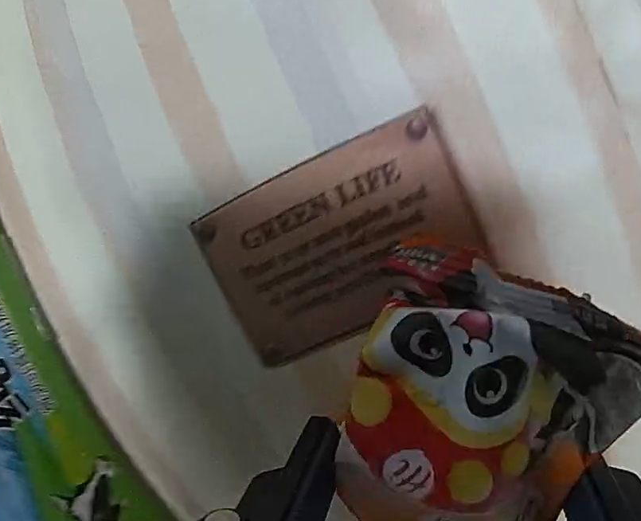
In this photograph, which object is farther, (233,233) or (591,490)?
(233,233)

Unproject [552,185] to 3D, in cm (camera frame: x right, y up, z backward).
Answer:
(4.8, 1.7, -9.3)

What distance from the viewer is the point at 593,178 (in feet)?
0.297

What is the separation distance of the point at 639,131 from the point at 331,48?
68 millimetres

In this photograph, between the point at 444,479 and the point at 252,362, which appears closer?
the point at 444,479

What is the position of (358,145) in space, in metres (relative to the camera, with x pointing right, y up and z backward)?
(0.007, 0.024, -0.101)

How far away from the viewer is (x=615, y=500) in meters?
0.065

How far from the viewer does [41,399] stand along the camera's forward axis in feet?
0.468

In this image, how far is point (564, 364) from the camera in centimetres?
7.6

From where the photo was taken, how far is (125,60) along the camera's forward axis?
0.349 ft

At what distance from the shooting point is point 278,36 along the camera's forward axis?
9.7cm

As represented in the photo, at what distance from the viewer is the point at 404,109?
9.6cm

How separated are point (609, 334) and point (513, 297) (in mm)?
19

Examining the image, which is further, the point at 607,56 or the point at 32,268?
the point at 32,268

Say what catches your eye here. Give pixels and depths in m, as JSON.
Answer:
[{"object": "orange panda snack bag", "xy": [486, 417], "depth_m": 0.083}, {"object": "striped tablecloth", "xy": [599, 35], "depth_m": 0.082}]

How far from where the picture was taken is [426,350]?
3.41 inches

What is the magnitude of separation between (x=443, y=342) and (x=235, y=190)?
0.186 feet
